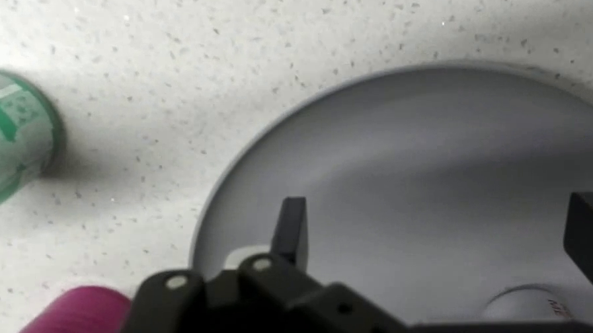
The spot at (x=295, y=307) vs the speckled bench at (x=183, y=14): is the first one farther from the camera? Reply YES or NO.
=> NO
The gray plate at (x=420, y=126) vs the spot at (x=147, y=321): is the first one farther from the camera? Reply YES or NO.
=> YES
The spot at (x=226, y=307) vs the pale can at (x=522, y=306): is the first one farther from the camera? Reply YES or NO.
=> NO
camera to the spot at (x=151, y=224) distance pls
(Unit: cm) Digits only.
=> 27
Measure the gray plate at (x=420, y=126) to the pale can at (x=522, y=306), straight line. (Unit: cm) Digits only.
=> 12
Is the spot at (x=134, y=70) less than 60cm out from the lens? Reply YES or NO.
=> YES
